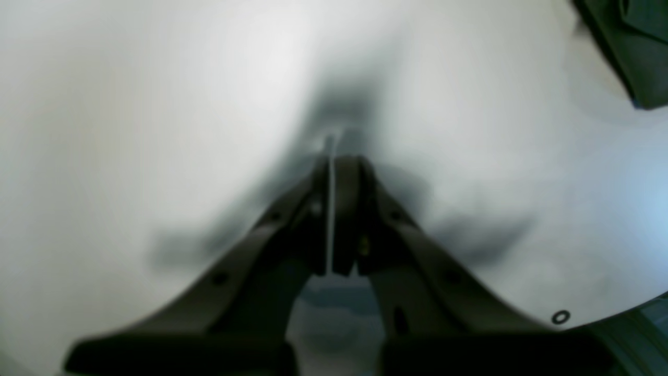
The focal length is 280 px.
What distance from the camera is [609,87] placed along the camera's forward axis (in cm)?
12.0

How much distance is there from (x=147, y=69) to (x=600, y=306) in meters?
0.280

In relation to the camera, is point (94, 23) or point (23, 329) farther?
point (23, 329)

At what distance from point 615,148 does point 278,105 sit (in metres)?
0.156

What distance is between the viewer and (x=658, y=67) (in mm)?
109

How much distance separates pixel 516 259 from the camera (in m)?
0.157

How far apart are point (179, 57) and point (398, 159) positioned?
101mm

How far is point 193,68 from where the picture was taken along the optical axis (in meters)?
0.114

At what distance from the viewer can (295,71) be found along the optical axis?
115 mm

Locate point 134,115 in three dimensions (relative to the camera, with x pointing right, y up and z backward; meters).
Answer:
(-0.089, 0.033, -0.122)

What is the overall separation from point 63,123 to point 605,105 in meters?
0.239

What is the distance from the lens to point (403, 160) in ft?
0.430

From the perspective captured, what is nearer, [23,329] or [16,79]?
[16,79]

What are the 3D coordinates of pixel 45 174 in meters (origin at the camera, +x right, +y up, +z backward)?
(-0.141, 0.008, -0.133)

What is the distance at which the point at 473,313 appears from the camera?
0.178 ft

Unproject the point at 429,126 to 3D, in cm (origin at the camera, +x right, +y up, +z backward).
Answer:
(4.0, 2.9, -12.5)

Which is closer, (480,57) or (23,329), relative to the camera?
(480,57)

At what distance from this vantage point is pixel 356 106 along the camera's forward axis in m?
0.121

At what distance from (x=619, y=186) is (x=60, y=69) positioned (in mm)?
261

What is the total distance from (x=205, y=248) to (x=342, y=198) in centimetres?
9.6

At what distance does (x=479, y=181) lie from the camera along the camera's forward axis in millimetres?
136
